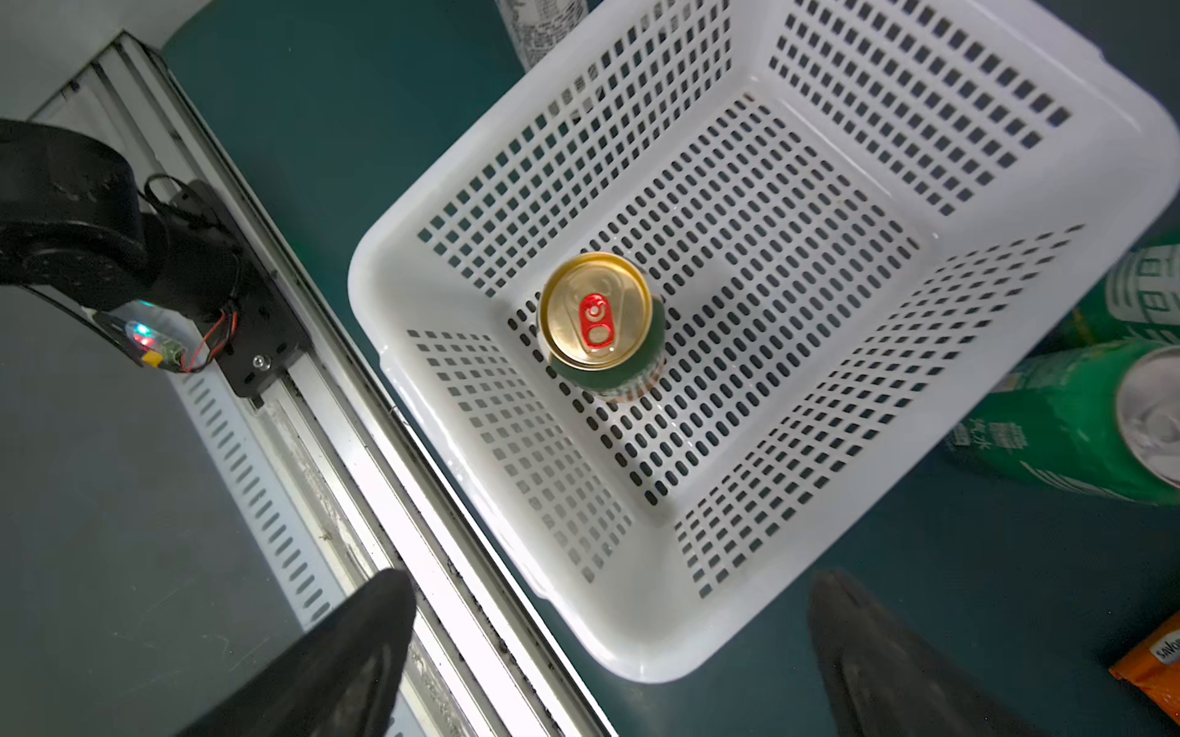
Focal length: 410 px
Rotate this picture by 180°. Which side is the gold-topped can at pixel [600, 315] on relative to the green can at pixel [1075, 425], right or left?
right

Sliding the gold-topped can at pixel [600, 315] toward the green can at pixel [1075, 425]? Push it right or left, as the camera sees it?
right

